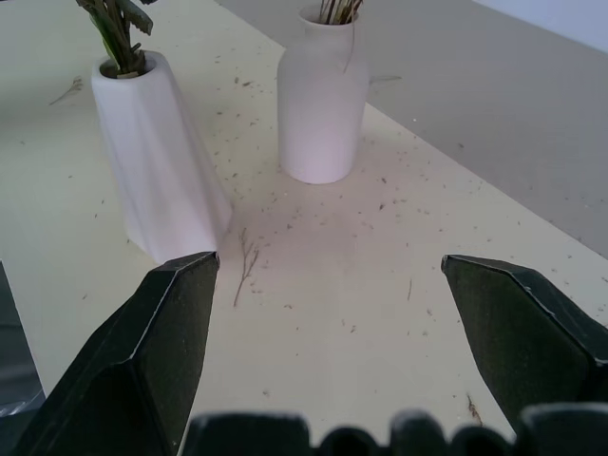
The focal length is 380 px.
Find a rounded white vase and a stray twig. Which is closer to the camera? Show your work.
Rounded white vase: at (324, 73), depth: about 27.5 cm
Stray twig: at (248, 249), depth: about 30.3 cm
Depths: 27.5 < 30.3
Closer: rounded white vase
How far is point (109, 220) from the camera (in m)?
0.32
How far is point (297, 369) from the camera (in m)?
0.24
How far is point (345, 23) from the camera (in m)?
0.27
